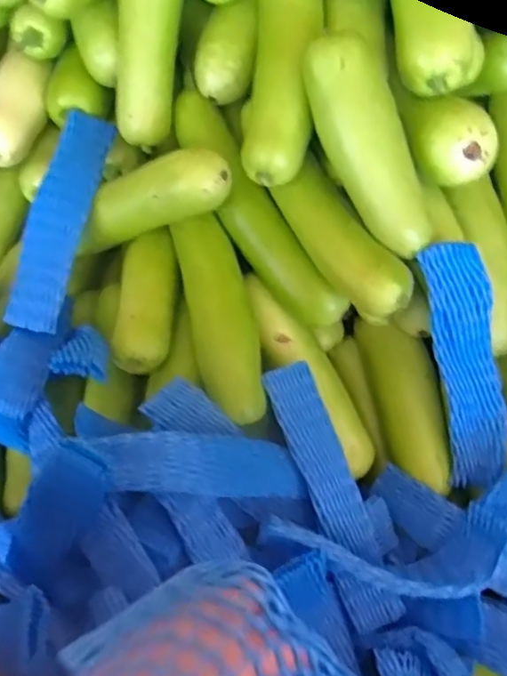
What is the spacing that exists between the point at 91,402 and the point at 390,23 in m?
0.425

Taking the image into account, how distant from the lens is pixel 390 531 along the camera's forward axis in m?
0.595

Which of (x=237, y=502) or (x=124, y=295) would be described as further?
(x=124, y=295)

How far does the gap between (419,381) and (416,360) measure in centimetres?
2.0

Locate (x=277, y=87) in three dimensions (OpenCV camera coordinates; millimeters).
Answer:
(21, -216, 551)

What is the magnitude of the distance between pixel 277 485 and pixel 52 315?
0.265 metres

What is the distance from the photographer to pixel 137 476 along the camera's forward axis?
0.482 meters

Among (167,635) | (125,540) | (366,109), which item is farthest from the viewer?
(366,109)

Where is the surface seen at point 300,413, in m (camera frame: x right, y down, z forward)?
(0.042, 0.068, 0.586)

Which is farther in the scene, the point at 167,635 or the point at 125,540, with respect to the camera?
the point at 125,540

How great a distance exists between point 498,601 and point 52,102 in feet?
2.125

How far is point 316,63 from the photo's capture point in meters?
0.534

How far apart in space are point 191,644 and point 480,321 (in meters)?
0.381

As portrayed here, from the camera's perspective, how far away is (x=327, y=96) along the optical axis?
536 mm

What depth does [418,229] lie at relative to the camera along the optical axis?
53.9 centimetres

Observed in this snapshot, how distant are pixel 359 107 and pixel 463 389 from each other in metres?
0.264

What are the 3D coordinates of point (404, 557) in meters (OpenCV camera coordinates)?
(0.138, 0.201, 0.594)

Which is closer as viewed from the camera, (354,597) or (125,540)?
(125,540)

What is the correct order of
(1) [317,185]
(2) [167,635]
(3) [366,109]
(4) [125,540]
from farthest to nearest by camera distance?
(1) [317,185], (3) [366,109], (4) [125,540], (2) [167,635]

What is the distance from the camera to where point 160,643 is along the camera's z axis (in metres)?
0.307

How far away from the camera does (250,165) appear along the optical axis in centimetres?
55.7

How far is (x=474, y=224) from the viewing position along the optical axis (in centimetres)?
62.6

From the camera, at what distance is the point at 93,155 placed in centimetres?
64.1
